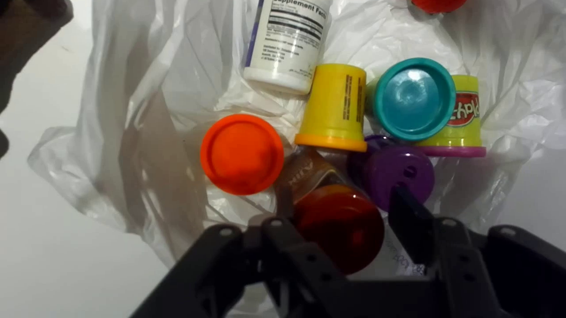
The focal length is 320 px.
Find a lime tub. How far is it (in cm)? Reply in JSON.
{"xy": [460, 134], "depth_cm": 21.7}
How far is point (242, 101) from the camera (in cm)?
21.7
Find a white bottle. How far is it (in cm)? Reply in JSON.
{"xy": [284, 72], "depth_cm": 19.7}
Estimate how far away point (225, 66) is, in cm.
22.7
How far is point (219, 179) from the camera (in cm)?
20.1
